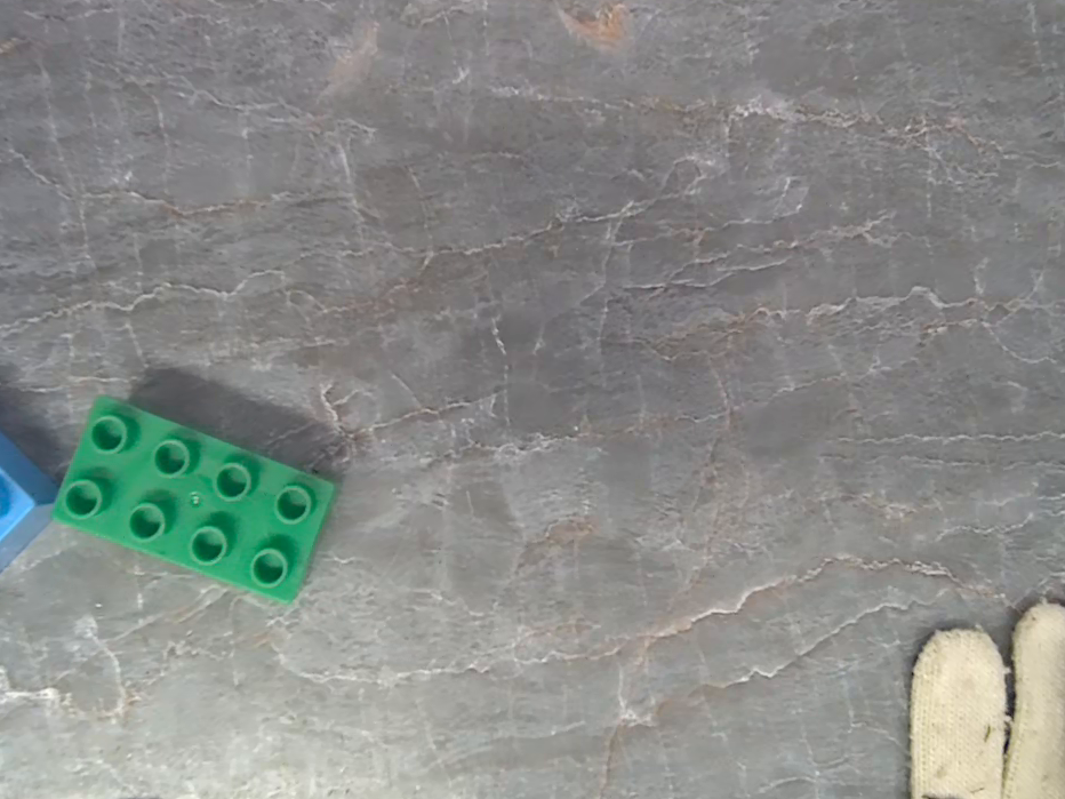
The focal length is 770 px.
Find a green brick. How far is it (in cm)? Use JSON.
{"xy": [171, 493], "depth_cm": 19.9}
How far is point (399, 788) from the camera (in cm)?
22.2
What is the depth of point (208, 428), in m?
0.219
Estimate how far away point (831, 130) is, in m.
0.250
